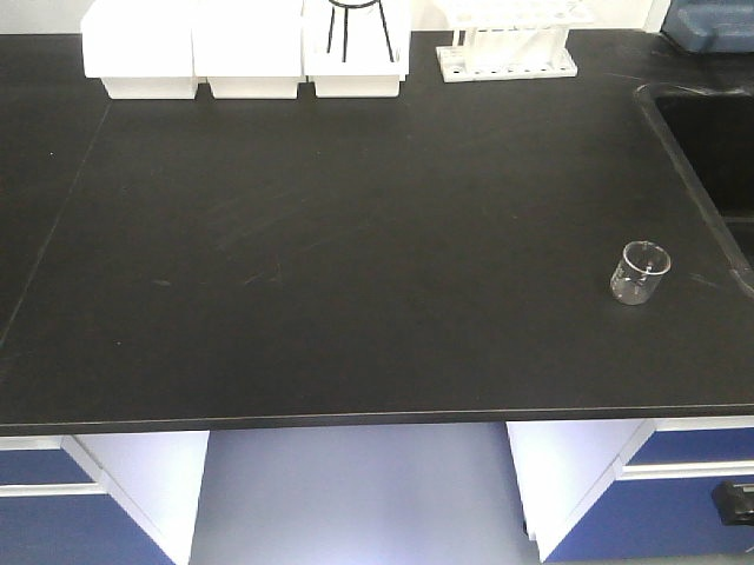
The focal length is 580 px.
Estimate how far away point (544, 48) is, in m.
0.95
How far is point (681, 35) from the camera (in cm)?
97.3
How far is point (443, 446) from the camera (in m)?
1.34
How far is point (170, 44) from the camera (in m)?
1.00
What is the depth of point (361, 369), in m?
0.59
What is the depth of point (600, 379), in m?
0.59
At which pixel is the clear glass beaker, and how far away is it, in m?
(634, 280), 0.662 m
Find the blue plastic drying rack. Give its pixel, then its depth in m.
(705, 26), 0.969 m
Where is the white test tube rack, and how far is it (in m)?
(493, 39), 0.933 m
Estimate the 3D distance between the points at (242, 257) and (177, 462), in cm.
51.6
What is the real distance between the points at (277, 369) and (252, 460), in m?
0.82
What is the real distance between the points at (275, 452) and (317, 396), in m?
0.84
